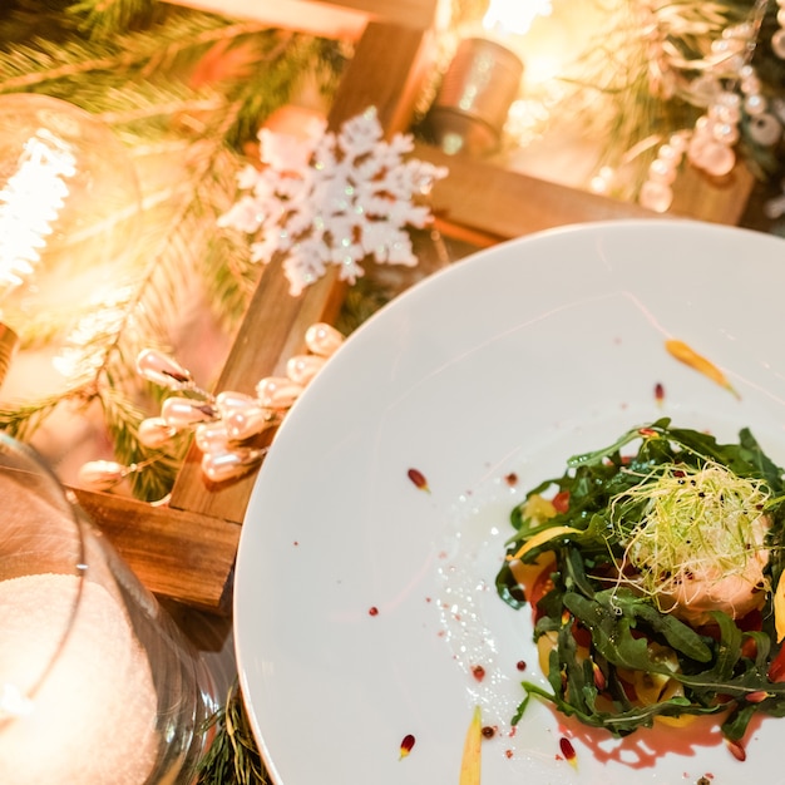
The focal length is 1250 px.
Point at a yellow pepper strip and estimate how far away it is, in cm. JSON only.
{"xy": [697, 363], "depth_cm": 45.8}
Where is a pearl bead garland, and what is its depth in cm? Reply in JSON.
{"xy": [217, 413], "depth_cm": 47.2}
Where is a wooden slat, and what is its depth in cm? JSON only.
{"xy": [257, 354], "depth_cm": 48.5}
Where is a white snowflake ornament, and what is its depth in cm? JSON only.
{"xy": [334, 200], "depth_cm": 50.6}
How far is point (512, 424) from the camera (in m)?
0.46
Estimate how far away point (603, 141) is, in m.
0.55
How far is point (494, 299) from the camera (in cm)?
46.1
